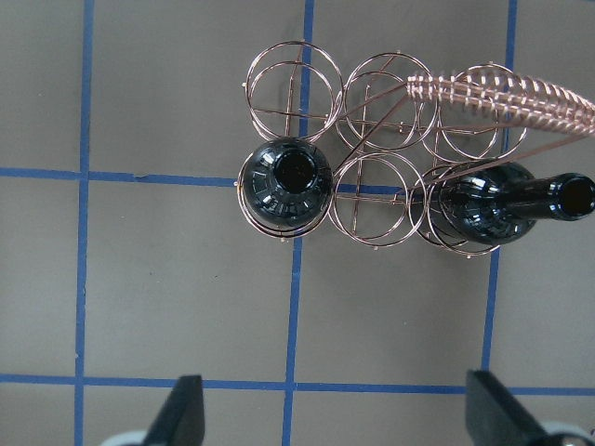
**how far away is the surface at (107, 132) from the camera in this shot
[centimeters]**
48.1 centimeters.

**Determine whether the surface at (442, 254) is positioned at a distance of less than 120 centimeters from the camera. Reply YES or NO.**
YES.

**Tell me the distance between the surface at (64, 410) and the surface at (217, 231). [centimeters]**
27.6 centimeters.

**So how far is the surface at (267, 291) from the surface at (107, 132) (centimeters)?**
25.5 centimeters.

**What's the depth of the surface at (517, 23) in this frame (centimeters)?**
50.2 centimeters.

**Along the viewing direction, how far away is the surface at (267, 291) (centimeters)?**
50.5 centimeters.

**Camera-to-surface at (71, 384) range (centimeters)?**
49.8 centimeters.

